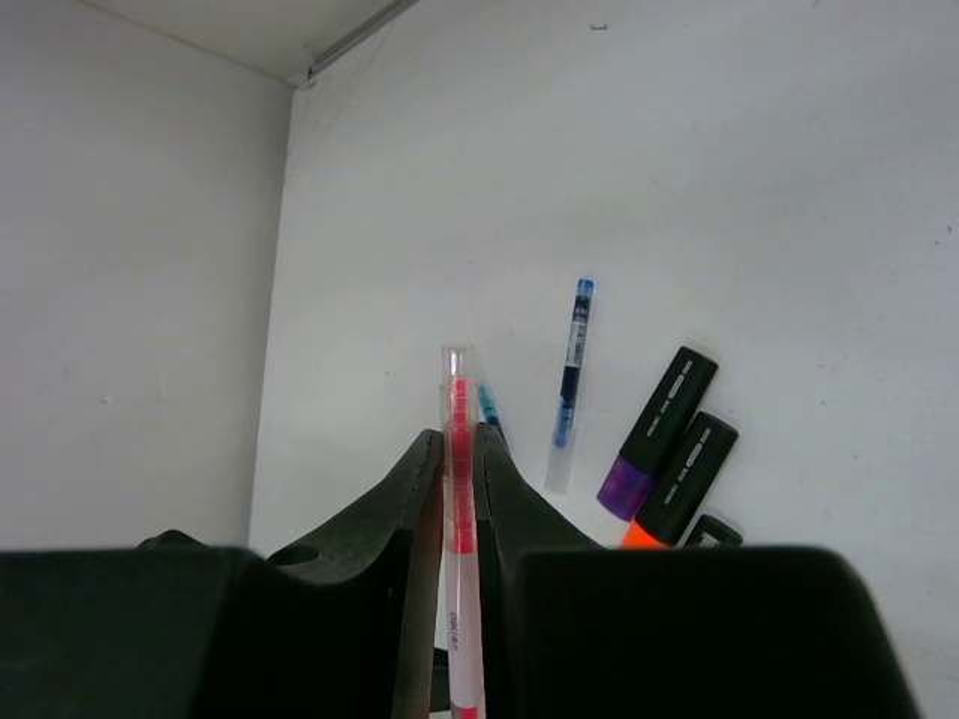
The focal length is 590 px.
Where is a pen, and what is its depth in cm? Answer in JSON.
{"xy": [558, 475], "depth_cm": 39.6}
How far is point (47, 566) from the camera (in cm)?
3.3
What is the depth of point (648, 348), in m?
0.355
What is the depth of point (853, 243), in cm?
27.8
